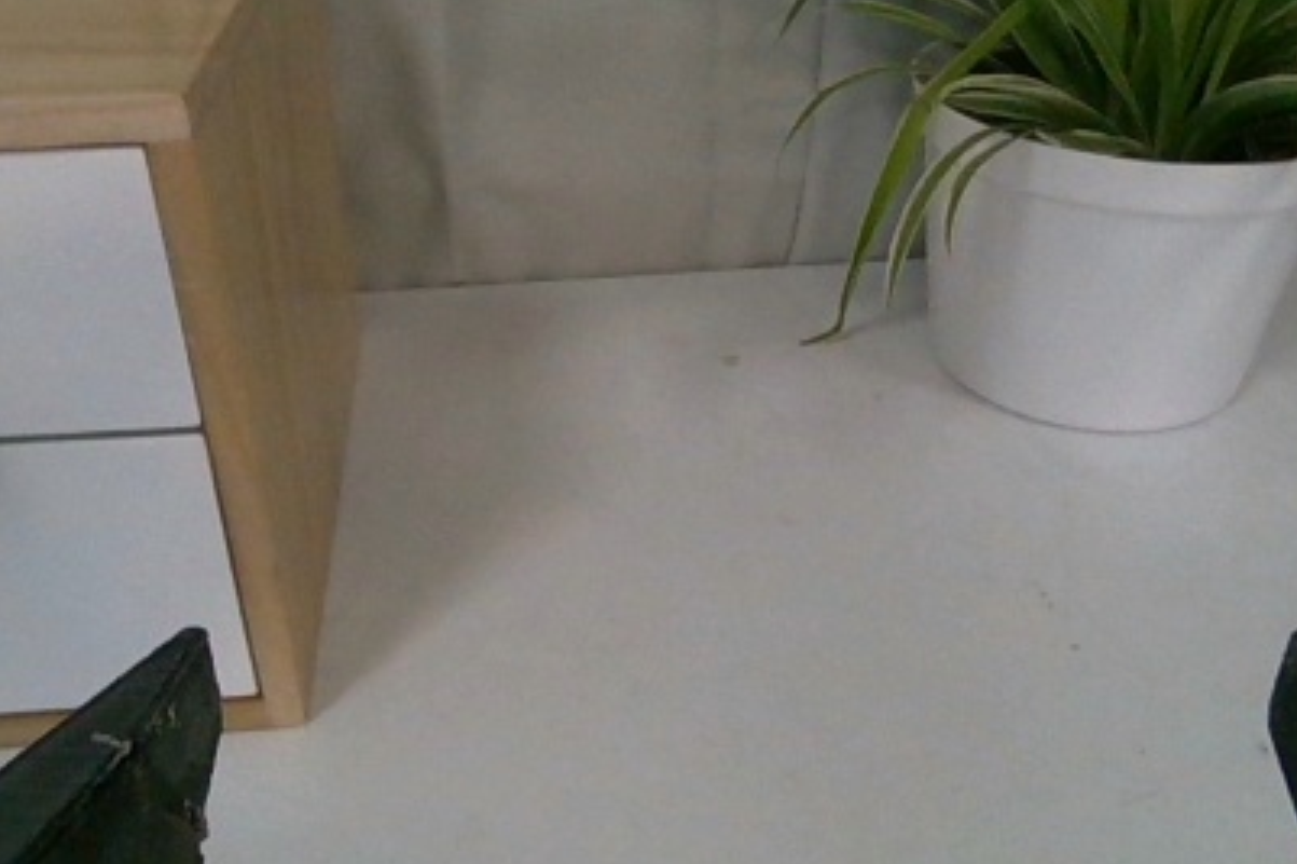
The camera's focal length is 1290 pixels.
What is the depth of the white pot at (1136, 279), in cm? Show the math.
Physical span ≈ 14.2 cm
Edge pixels: (930, 264), (1282, 292)
Span in pixels = √((1282 - 930)² + (292 - 264)²) = 353 px
Distance = focal length × physical span / span in pixels = 1290 × 14.2 / 353 = 51.9 cm
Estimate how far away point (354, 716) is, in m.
0.418
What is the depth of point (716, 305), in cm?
64.8
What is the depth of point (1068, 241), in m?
0.505
